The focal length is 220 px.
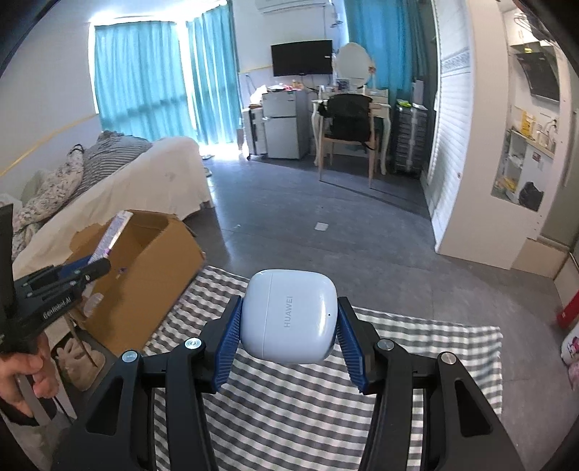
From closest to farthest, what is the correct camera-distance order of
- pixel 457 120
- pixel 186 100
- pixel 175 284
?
pixel 175 284, pixel 457 120, pixel 186 100

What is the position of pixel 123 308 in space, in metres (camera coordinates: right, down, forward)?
(-0.258, 0.101, 0.267)

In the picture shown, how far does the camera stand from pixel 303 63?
1.90 metres

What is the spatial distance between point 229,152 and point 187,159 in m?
1.88

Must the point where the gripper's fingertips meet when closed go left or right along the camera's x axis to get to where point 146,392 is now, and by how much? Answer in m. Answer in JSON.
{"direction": "left", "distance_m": 0.051}

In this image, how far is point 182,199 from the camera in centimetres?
137.1

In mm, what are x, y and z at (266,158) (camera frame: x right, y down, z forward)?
(-275, -1038, 2590)

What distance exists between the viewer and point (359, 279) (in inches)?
40.66

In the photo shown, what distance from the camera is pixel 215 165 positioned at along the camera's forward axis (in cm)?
264.9

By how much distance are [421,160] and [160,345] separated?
7.695 ft

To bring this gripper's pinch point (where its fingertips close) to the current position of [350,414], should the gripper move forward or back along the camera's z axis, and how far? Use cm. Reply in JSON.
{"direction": "forward", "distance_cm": 7.7}

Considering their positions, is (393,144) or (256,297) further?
(393,144)

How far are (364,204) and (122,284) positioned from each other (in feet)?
5.16

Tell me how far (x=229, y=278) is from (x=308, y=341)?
0.32 m

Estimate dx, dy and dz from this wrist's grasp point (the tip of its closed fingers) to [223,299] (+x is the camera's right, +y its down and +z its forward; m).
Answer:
(-0.114, 0.060, 0.237)

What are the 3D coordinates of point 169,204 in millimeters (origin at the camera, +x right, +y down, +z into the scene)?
(-768, -248, 1277)

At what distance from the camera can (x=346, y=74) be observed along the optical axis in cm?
180.6

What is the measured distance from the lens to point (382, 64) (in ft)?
5.27

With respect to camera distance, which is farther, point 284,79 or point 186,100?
point 186,100

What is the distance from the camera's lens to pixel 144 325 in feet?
0.97

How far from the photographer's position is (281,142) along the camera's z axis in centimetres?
233.6

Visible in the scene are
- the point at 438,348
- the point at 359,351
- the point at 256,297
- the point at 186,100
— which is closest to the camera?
the point at 359,351

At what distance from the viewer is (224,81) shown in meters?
2.47

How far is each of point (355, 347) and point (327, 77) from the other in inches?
106.06

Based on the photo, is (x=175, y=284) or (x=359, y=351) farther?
(x=175, y=284)

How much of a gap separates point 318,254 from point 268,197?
2.527ft

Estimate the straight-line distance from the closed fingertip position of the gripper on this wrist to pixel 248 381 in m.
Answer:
0.20
